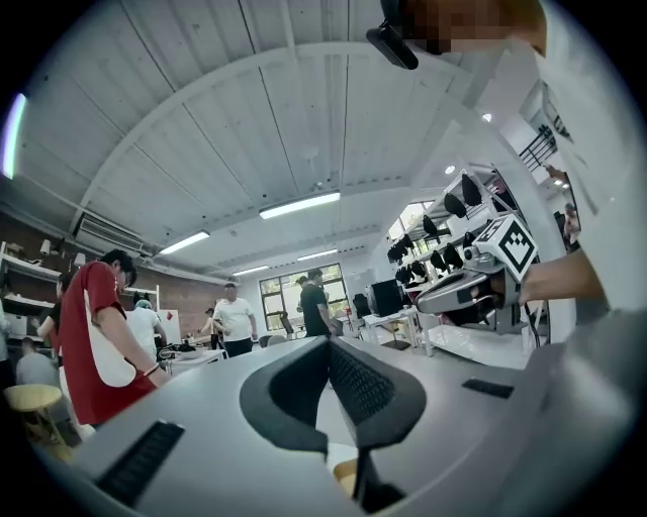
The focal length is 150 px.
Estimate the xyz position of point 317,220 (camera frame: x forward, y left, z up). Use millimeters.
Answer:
(3475, 186, 890)

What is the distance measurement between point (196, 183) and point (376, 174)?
2781 millimetres

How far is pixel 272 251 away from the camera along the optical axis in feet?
14.307

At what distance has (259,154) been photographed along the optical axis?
5.177 ft

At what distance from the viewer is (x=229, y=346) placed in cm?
186.7

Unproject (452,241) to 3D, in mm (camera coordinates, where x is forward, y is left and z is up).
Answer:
(1295, -1290, 174)

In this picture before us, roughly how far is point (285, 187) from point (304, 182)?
0.314 meters

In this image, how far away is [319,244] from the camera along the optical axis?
14.436ft

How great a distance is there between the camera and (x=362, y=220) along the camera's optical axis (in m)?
3.967

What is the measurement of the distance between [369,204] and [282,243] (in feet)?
8.393

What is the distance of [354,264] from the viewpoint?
5915 millimetres

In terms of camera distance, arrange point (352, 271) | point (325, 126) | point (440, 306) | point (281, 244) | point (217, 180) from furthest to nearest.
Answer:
point (352, 271) > point (281, 244) > point (217, 180) > point (325, 126) > point (440, 306)

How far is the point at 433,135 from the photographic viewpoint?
1.532 m

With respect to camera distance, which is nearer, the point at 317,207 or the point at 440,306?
the point at 440,306

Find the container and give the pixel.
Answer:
(346, 475)

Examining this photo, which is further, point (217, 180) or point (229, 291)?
point (229, 291)

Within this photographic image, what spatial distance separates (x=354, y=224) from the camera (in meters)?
4.074

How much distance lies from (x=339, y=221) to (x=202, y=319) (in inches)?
199.31
